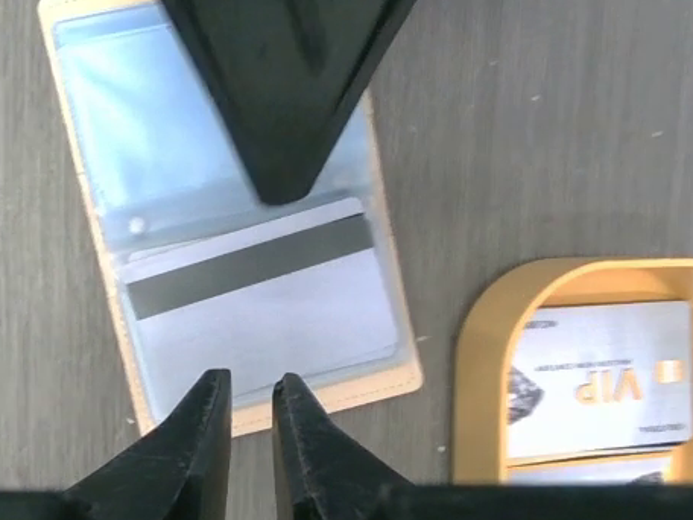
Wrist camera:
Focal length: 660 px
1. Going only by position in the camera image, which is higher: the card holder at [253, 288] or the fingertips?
The card holder at [253, 288].
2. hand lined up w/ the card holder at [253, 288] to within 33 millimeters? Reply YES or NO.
NO.
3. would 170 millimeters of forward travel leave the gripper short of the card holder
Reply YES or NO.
NO.
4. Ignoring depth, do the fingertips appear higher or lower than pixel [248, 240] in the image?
Lower.
